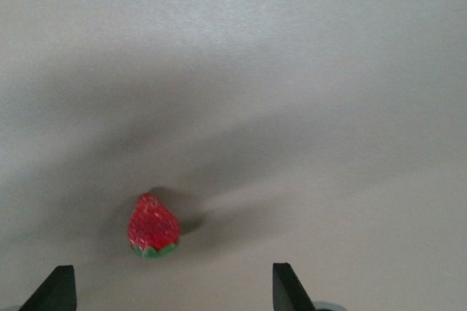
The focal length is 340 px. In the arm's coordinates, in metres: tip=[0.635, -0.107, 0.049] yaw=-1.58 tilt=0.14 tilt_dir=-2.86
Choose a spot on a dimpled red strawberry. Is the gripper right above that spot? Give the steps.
Dimpled red strawberry: pixel (153, 232)
Spot straight below the gripper: (175, 234)
Gap right in the image: about -0.013 m
Gap up in the image: about 0.003 m
Image right, in the arm's axes = (cos(yaw), sin(yaw)) = (cos(-1.58), sin(-1.58)) = (-0.009, -1.000)
Image up, in the arm's axes = (-sin(yaw), cos(yaw)) = (1.000, -0.009)
Move = gap right * image right + gap up * image up = -0.013 * (-0.009, -1.000) + 0.003 * (1.000, -0.009) = (0.003, 0.013) m
Target = tip + move = (0.635, -0.107) + (0.003, 0.013) = (0.638, -0.094) m
Length of the move = sqrt(0.003^2 + 0.013^2) = 0.013 m
Lined up (within 0.02 m)? 0.013 < 0.02, so yes
